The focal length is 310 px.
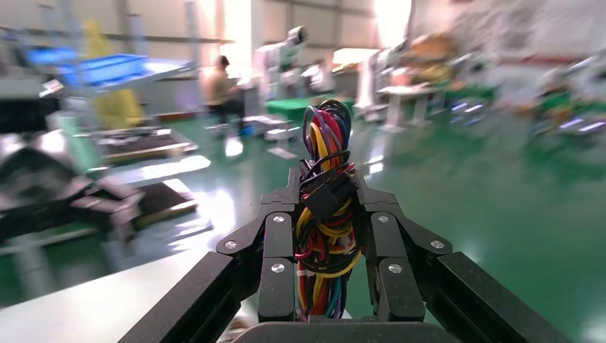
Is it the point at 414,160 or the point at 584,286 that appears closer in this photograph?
the point at 584,286

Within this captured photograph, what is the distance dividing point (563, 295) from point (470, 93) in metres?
4.715

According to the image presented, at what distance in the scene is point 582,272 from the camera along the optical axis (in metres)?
2.091

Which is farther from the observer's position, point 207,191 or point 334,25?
point 334,25

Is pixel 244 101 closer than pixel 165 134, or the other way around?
pixel 165 134

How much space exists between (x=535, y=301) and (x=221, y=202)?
2452 millimetres

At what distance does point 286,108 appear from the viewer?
145.05 inches

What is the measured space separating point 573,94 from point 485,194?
3.229 meters

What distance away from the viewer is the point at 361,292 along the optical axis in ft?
6.242

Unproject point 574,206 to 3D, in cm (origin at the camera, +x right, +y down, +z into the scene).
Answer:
(258.6, 30.6, 295.8)

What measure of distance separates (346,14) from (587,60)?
12.730ft

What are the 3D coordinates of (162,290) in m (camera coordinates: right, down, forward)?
(-0.421, 0.341, 0.914)

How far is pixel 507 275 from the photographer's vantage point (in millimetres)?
2047

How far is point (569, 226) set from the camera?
8.622 feet

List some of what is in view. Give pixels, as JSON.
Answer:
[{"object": "wires", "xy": [324, 228]}]

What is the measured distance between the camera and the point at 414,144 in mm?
4695

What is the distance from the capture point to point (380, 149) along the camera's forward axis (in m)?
4.471

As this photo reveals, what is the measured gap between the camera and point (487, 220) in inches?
106.19
